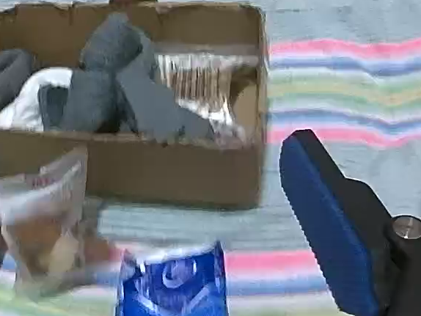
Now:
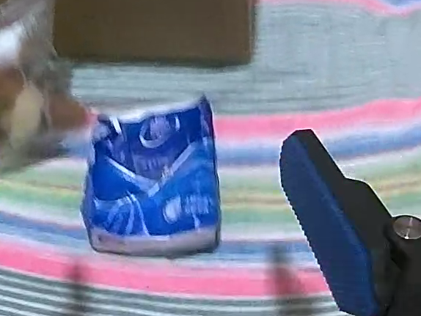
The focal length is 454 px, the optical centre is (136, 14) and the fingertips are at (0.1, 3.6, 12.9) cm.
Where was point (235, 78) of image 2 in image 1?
[244, 220]
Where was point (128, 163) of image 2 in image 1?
[152, 298]
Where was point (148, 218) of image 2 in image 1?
out of view
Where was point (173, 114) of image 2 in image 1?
[191, 258]
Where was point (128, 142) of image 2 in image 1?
[152, 282]
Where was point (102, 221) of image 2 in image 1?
out of view
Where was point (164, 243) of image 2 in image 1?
out of view
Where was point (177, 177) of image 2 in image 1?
[194, 313]
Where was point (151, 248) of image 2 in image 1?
out of view
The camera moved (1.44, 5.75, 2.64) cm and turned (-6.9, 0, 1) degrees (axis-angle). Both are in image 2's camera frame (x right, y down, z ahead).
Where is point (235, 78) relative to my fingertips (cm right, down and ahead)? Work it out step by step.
Same point in image 1: (244, 220)
Lens distortion: too large to triangulate
Estimated depth ≈ 23.1 cm
Right of the camera = (x - centre x) × depth / focal length = (235 - 136) × 23.1 / 454 = 5.0 cm
Down from the camera = (y - centre y) × depth / focal length = (78 - 14) × 23.1 / 454 = 3.3 cm
From the fingertips = (right, down, depth) - fingertips = (5.0, 3.3, 23.1) - (0.1, 3.6, 12.9) = (4.9, -0.3, 10.2) cm
Between the fingers? no
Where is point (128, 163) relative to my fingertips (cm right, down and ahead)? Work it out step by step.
Same point in image 1: (152, 298)
Lens distortion: too large to triangulate
Estimated depth ≈ 19.2 cm
Right of the camera ≈ -0.3 cm
Down from the camera ≈ 6.6 cm
From the fingertips = (right, down, depth) - fingertips = (-0.3, 6.6, 19.2) - (0.1, 3.6, 12.9) = (-0.4, 3.0, 6.3) cm
Between the fingers? no
